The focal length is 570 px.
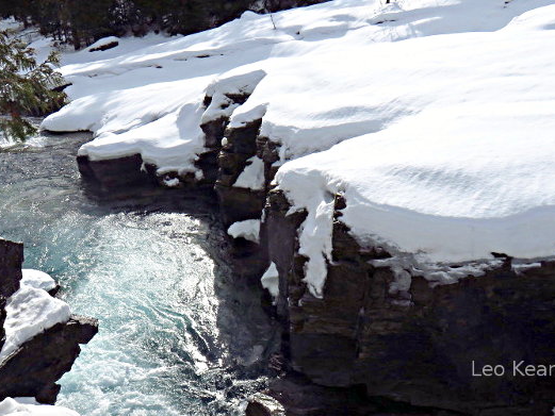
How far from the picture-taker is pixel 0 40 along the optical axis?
1139 centimetres

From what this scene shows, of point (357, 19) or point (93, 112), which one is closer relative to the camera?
point (93, 112)

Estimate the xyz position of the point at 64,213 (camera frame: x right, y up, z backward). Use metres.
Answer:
(-6.77, -0.17, -18.01)

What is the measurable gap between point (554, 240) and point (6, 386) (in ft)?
28.1

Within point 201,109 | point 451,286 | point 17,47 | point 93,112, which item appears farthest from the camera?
point 93,112

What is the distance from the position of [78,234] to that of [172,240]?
2914 mm

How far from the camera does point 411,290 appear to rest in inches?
359

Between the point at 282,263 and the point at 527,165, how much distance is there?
5.00 meters

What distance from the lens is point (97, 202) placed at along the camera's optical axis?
61.6 ft

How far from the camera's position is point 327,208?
1016cm

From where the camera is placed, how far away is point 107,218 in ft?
58.0

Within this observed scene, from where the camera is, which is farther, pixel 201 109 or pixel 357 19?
pixel 357 19

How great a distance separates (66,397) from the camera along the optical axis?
419 inches

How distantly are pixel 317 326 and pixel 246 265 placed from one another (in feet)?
16.3

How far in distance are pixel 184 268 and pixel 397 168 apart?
6.86m

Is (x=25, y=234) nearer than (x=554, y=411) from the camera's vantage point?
No

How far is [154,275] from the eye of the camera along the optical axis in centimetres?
1454

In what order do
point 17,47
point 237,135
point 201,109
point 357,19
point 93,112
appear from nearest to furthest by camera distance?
point 17,47, point 237,135, point 201,109, point 93,112, point 357,19

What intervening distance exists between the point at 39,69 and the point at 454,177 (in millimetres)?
8392

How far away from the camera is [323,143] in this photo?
42.5 ft

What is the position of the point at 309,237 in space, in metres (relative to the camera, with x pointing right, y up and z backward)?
(0.57, -0.54, -10.27)

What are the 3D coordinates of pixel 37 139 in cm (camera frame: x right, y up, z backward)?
(-1044, 297, -2476)

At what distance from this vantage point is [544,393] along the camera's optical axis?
30.4ft
